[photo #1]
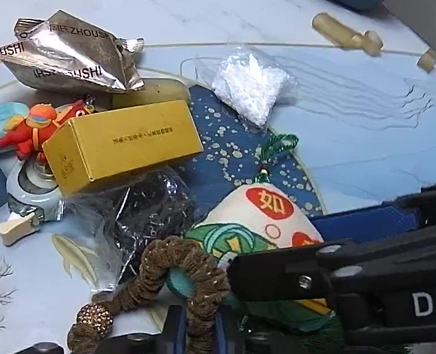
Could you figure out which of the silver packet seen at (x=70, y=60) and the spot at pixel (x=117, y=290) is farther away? The silver packet seen at (x=70, y=60)
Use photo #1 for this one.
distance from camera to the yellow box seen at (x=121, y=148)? 7.4 inches
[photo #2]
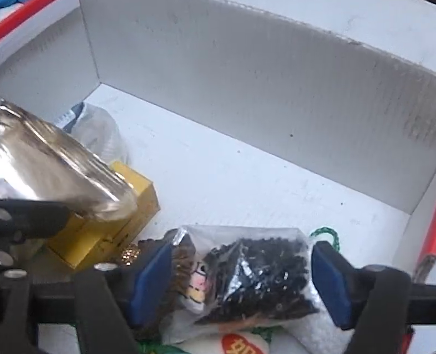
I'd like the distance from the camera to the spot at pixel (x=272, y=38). 8.7 inches
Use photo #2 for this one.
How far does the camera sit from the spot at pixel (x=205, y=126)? 12.1 inches
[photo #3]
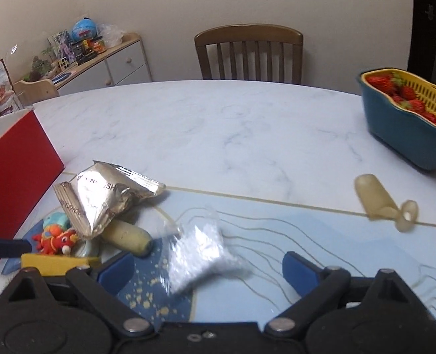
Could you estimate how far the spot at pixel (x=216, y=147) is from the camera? 12.2 inches
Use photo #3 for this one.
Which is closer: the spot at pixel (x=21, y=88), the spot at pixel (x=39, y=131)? The spot at pixel (x=39, y=131)
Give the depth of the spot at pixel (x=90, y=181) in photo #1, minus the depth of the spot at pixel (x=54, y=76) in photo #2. -4.7 inches
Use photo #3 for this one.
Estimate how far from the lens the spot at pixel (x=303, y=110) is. 14.0 inches
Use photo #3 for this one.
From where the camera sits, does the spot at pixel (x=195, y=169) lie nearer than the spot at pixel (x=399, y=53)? Yep
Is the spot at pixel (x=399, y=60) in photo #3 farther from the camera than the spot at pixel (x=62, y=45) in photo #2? Yep
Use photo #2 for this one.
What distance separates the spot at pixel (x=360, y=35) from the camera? 14.7 inches
